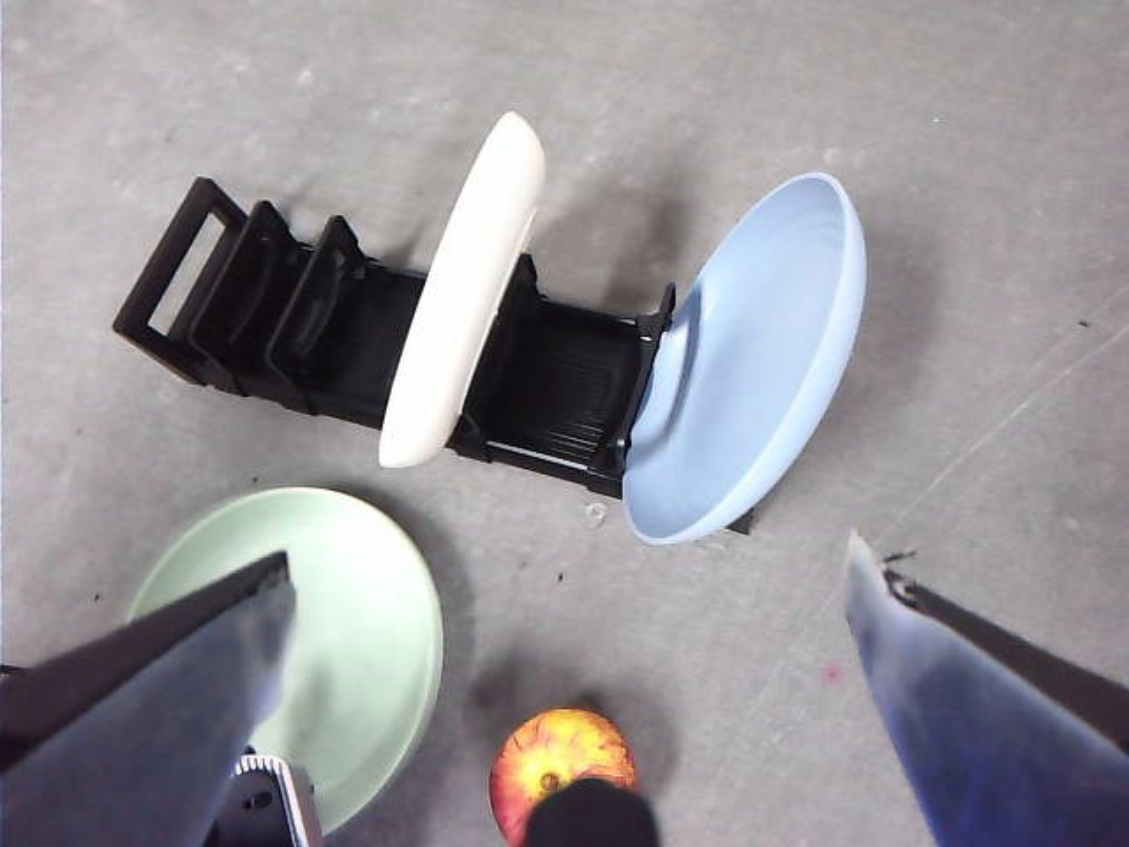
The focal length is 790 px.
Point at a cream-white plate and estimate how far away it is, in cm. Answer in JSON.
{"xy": [468, 292], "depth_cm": 34.1}
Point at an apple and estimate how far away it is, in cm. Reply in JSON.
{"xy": [556, 761], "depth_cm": 37.1}
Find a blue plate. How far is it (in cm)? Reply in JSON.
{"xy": [750, 353], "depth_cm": 43.0}
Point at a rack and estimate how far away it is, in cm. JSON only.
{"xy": [320, 318], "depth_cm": 53.1}
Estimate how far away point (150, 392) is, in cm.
56.1
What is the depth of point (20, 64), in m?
0.712
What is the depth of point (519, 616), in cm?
46.5
